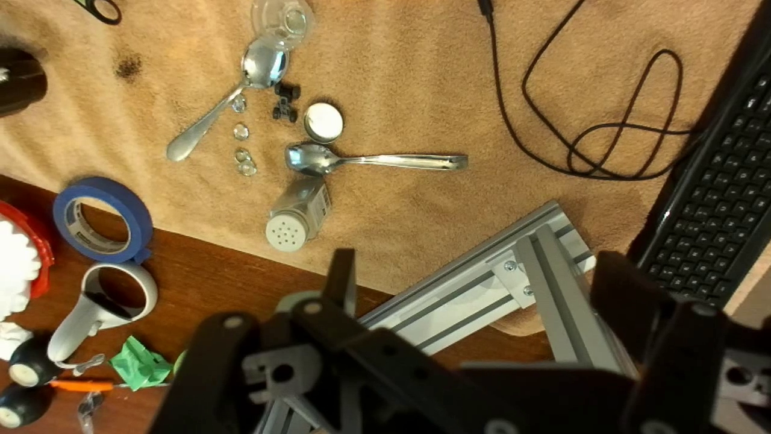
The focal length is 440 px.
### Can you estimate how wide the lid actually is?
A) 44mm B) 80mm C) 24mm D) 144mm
A

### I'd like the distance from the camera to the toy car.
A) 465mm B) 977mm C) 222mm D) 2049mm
A

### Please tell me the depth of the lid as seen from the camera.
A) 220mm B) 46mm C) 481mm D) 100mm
C

